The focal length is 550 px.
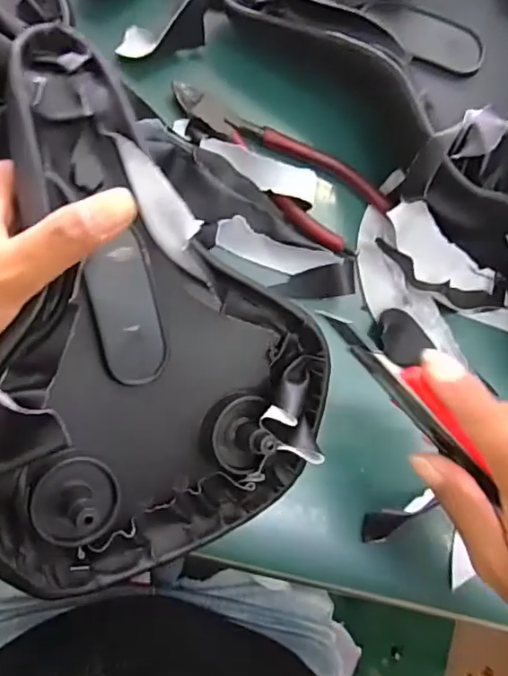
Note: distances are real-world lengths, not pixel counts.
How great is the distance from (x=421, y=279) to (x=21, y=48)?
10.21 inches

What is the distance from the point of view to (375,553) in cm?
38.4

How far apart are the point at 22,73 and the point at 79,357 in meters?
0.123

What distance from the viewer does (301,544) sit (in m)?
0.404

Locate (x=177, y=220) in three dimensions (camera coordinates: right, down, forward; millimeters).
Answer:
(-35, -52, 241)

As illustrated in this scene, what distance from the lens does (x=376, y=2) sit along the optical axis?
0.338m

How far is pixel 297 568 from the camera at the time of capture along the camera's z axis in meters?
0.399

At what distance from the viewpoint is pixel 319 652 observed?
1.522ft

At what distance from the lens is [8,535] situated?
0.217m

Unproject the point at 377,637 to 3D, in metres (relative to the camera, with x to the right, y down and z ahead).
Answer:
(0.238, 0.596, 1.109)

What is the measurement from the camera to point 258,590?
1.546 feet

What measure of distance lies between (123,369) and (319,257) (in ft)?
0.505

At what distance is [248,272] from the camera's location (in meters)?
0.350

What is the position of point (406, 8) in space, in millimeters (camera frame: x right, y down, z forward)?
(88, -196, 340)

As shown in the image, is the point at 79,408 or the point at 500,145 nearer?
the point at 79,408

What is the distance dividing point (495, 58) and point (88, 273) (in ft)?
0.942

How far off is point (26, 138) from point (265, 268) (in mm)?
168

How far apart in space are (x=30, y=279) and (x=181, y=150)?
16.4cm

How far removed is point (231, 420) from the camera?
274mm
